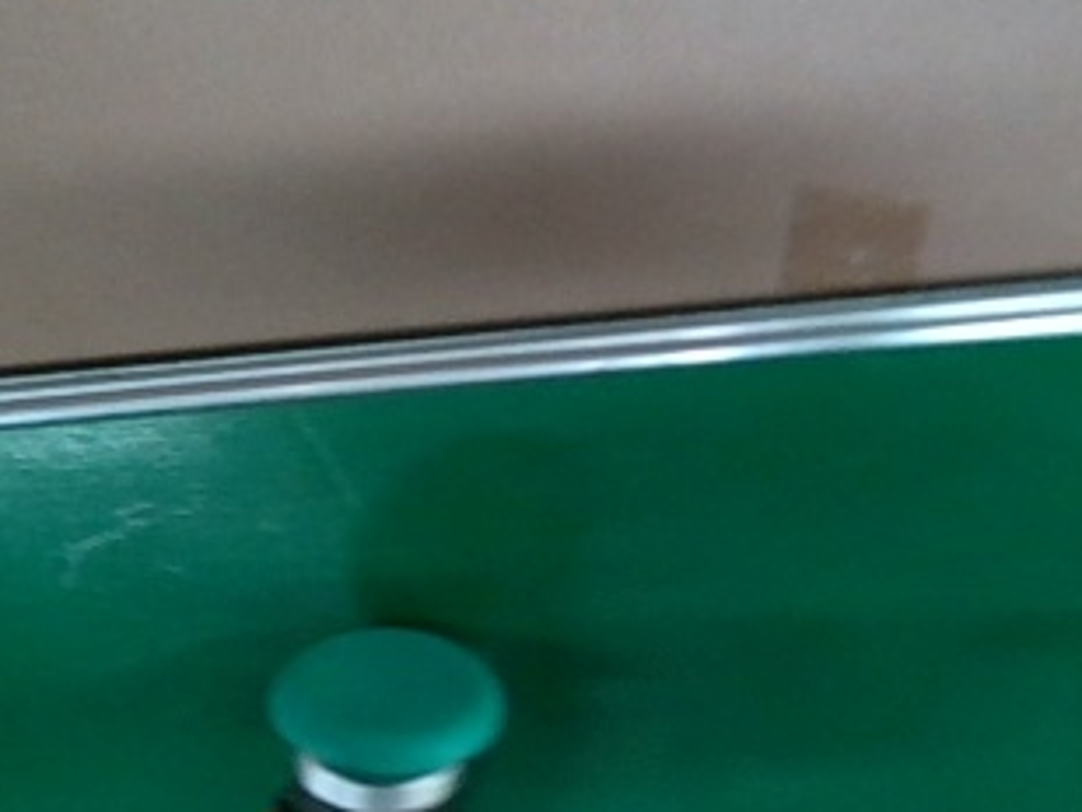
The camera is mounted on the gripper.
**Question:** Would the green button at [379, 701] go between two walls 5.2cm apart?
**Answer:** yes

